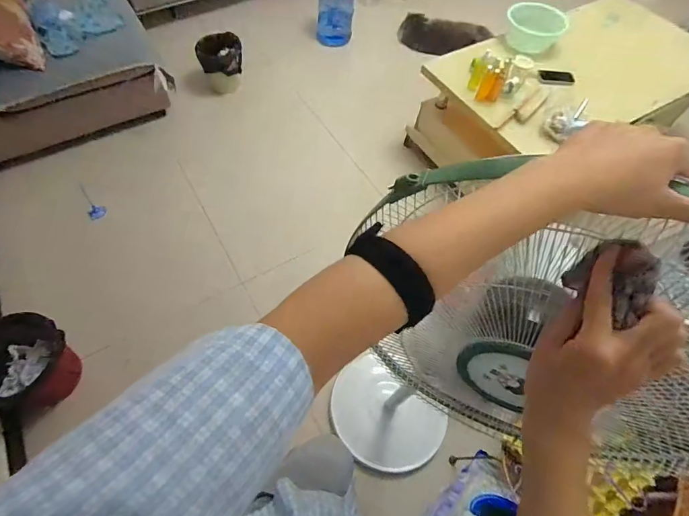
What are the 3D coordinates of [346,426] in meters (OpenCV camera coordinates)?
(0.000, 0.625, 1.436)

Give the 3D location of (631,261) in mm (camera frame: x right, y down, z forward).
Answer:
(220, 3, 318)

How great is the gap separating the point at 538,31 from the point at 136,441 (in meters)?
2.365

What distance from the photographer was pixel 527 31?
194.5 centimetres

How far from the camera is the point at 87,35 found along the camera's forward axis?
1.862m

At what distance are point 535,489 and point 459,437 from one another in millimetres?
1230

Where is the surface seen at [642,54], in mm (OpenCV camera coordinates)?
(1579, -1084, 2192)

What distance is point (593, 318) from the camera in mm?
325

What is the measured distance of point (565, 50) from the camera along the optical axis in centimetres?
226.3

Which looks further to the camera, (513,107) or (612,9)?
(612,9)

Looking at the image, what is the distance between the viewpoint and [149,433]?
210 mm

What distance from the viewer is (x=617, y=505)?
1102 mm

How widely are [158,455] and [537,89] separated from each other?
79.22 inches

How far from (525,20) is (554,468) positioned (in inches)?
86.28

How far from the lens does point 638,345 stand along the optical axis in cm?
31.0

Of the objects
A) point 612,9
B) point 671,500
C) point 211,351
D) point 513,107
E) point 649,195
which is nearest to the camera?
point 211,351

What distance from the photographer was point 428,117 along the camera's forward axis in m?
2.112

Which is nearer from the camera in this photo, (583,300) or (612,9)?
(583,300)

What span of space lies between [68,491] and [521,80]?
2.004 metres

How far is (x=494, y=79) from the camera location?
5.430ft

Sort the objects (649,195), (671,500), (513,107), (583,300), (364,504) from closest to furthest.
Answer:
(649,195)
(583,300)
(671,500)
(364,504)
(513,107)

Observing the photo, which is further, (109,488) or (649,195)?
(649,195)

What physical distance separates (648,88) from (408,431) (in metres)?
2.207
